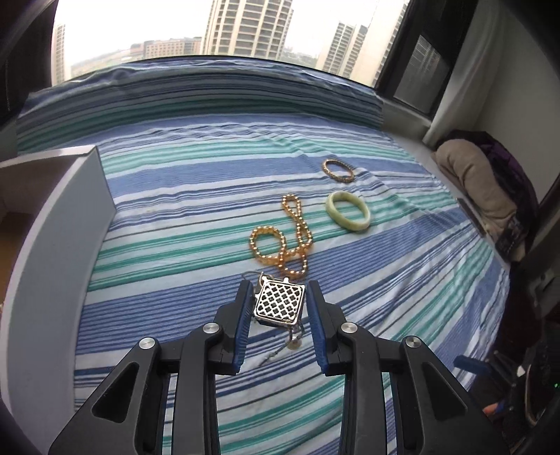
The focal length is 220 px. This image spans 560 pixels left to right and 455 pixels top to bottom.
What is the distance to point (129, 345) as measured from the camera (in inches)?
5.56

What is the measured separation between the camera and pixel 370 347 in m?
0.066

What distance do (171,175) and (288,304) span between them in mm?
267

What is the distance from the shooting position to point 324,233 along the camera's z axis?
0.284 metres

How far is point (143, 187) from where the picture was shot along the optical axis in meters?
0.259

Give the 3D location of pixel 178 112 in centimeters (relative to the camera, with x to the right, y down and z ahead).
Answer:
(-23.6, -28.0, 41.5)

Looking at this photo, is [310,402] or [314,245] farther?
[314,245]

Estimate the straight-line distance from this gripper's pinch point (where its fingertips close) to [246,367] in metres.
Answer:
0.094

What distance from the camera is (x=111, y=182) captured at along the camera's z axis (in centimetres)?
25.0

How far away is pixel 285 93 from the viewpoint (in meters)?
0.496

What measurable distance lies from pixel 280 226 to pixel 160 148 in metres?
0.260

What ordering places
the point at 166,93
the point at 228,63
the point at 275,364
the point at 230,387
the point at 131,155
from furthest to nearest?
1. the point at 228,63
2. the point at 166,93
3. the point at 131,155
4. the point at 275,364
5. the point at 230,387

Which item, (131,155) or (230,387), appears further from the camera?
(131,155)

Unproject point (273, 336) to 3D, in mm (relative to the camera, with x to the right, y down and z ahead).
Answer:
(-5, 99, 186)

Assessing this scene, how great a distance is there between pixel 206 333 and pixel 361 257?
0.243m

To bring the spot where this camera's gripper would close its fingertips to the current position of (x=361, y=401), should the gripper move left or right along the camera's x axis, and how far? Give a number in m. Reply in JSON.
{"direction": "right", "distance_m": 0.024}

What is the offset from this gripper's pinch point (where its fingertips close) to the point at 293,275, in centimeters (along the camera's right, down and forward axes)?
(1.7, 1.3, 9.9)

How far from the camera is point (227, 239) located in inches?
9.55

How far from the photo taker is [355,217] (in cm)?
32.0

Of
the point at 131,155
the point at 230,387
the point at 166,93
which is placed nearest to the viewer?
the point at 230,387

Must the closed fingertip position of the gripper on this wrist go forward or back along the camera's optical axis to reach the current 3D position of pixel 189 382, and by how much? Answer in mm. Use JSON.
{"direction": "back", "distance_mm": 80}

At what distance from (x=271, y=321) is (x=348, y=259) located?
0.183 meters

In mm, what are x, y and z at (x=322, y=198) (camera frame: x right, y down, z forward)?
(70, -51, 330)

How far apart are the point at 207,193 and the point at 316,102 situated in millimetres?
468

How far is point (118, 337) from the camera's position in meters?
0.141

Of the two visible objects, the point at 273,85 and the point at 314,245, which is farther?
the point at 273,85

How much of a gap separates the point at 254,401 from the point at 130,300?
0.492 ft
